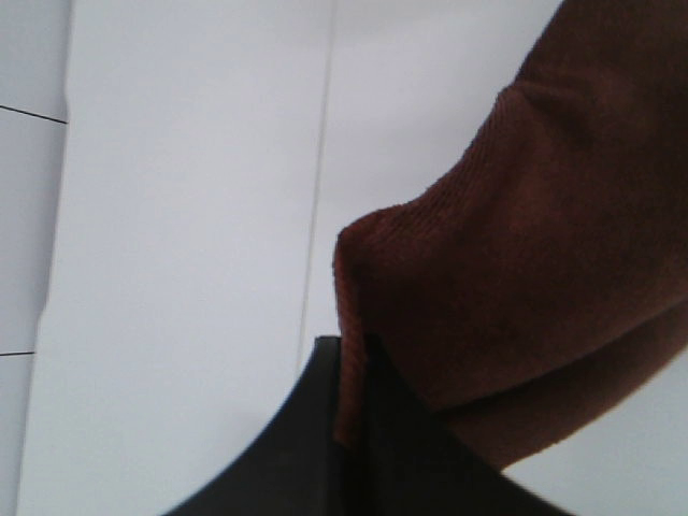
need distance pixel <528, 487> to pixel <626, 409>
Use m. 0.093
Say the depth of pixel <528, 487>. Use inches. 15.3
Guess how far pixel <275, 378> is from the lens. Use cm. 56.3
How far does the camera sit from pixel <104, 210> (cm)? 81.5
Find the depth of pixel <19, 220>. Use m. 0.902
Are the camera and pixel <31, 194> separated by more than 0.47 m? yes
